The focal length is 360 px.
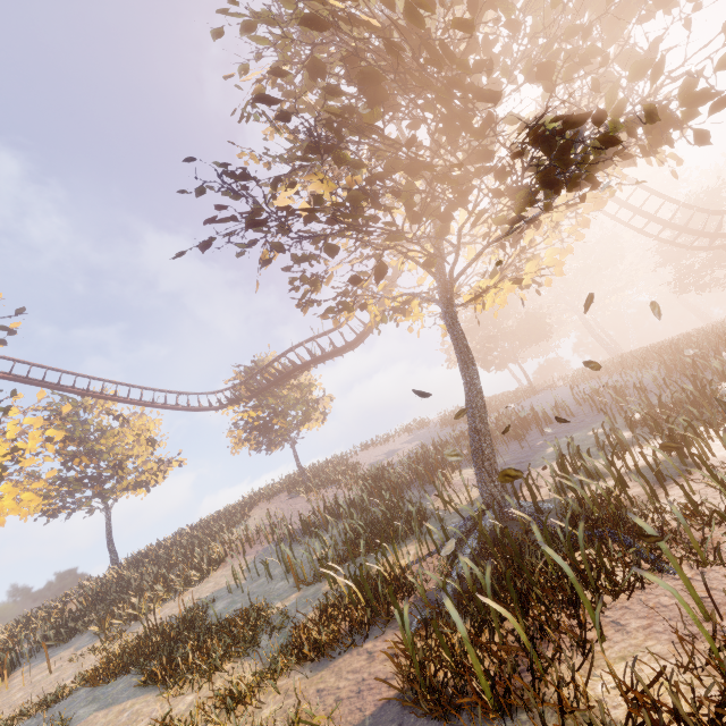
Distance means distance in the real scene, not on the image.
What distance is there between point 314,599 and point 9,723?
877 centimetres

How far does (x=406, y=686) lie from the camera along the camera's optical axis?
455 cm

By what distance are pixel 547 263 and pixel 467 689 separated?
1096cm

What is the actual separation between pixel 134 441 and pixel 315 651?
29616mm

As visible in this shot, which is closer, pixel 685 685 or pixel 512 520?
pixel 685 685

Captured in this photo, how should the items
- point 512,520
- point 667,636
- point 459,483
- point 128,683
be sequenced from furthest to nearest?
point 459,483 → point 128,683 → point 512,520 → point 667,636

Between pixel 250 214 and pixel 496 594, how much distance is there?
26.6ft

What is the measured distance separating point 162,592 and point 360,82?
19.2m

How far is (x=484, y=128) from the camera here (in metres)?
5.80

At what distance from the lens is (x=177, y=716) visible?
6.29 m

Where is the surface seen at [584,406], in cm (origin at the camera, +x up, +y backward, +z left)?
(-208, -1730, -1057)

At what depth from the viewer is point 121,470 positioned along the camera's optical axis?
25.5 m

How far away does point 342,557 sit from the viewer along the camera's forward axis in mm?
10758

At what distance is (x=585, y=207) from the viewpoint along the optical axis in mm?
11398

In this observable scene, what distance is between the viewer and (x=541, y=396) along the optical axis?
1246 inches

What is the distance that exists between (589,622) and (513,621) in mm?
1180

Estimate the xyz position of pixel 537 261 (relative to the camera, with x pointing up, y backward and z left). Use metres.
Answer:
(3.15, -11.27, -5.41)

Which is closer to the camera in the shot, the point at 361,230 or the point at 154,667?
the point at 361,230

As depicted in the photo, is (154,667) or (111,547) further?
(111,547)

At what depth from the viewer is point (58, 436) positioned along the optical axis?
1945cm

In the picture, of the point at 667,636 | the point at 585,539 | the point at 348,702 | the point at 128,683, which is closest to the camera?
the point at 667,636

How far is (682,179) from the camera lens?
48938 millimetres

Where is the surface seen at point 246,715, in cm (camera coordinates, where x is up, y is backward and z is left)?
(-514, -529, 170)
